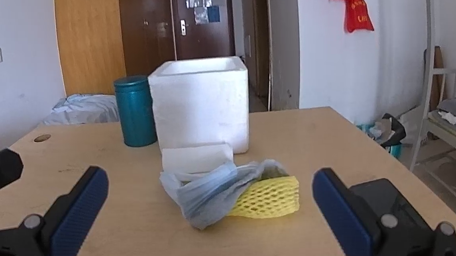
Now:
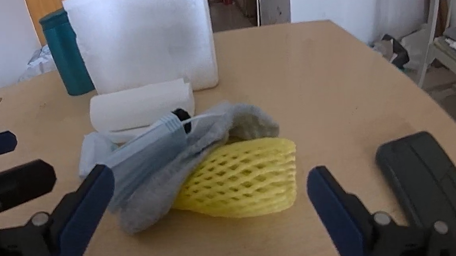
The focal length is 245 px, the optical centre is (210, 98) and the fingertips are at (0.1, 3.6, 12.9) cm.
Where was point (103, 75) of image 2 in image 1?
[170, 135]
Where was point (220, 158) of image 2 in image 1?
[258, 186]
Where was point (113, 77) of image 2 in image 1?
[177, 138]
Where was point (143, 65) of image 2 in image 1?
[200, 132]
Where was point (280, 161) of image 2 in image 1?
[291, 188]
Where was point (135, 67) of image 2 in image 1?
[194, 132]
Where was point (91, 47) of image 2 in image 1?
[165, 115]
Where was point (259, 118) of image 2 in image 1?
[279, 168]
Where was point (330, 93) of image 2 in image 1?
[324, 160]
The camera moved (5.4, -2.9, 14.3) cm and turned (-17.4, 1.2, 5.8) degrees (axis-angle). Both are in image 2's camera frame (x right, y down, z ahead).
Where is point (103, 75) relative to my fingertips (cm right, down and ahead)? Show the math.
Same point in image 1: (170, 135)
Lens distortion: too large to triangulate
Depth ≈ 29.9 cm
Right of the camera ≈ -14.0 cm
Down from the camera ≈ -3.0 cm
From the fingertips = (right, down, depth) − fingertips = (-14.0, -3.0, 29.9) − (0.1, 3.6, 12.9) = (-14.1, -6.6, 17.0) cm
If I closed now, would that point be between the fingertips? no
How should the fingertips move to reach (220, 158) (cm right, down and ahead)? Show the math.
Same point in image 1: (258, 186)
Lens distortion: too large to triangulate
Depth ≈ 16.7 cm
Right of the camera = (x − centre x) × depth ÷ focal length = (220 − 210) × 16.7 ÷ 245 = 0.7 cm
Down from the camera = (y − centre y) × depth ÷ focal length = (158 − 98) × 16.7 ÷ 245 = 4.1 cm
From the fingertips = (right, down, depth) − fingertips = (0.7, 4.1, 16.7) − (0.1, 3.6, 12.9) = (0.6, 0.5, 3.8) cm
If I closed now, would that point be between the fingertips? no
